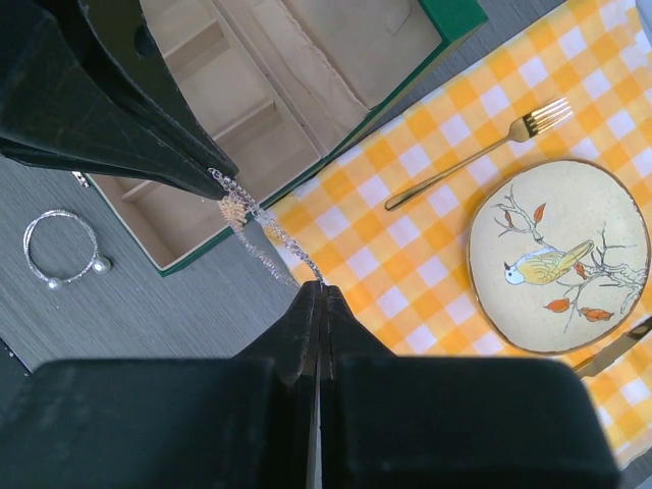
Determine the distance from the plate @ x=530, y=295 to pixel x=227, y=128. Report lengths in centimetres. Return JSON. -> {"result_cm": 34.5}
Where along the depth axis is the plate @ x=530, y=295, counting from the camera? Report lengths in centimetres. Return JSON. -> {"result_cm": 41.5}
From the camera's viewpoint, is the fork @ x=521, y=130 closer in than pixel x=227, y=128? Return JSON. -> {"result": false}
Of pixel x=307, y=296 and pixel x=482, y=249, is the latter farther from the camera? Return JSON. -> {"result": true}
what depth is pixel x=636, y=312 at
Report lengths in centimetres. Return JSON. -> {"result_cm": 43.8}
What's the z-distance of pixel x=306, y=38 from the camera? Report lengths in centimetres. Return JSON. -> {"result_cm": 28.6}
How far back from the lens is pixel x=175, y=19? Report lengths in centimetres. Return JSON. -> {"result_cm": 36.7}
